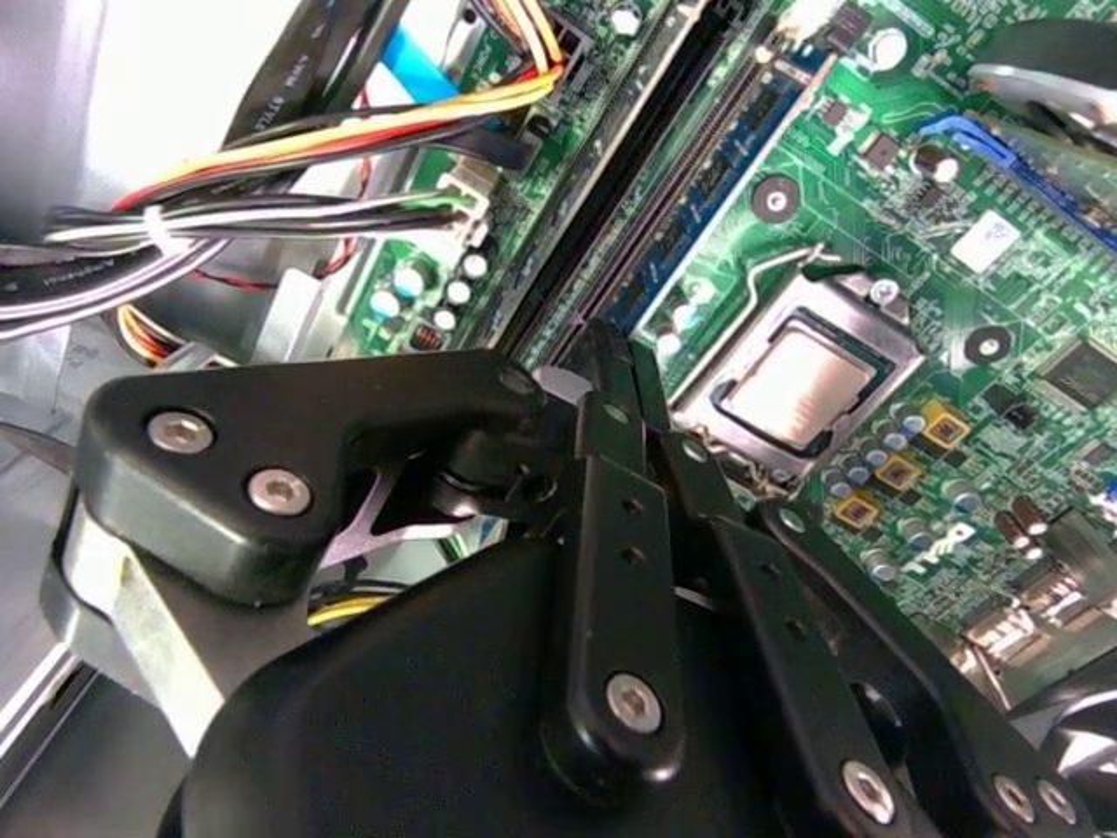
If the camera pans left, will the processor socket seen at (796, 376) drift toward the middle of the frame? No
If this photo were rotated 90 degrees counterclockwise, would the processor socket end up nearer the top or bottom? Top
